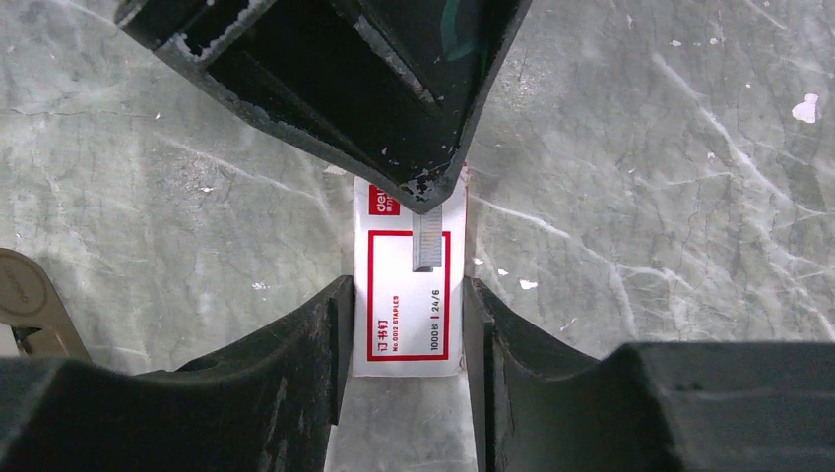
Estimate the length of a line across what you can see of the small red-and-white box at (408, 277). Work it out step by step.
True span ≈ 3.5 cm
Endpoints: (354, 276), (462, 278)
Span in the image = √((462 - 354)² + (278 - 276)²) = 108 px
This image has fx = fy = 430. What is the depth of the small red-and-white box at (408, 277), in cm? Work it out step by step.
Depth = focal length · true span / span in the image = 430 · 3.5 / 108 = 13.9 cm
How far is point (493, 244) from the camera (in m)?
0.159
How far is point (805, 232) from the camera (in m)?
0.173
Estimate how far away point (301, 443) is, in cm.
7.7
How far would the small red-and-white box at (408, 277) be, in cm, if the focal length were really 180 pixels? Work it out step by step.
Depth = focal length · true span / span in the image = 180 · 3.5 / 108 = 5.8 cm
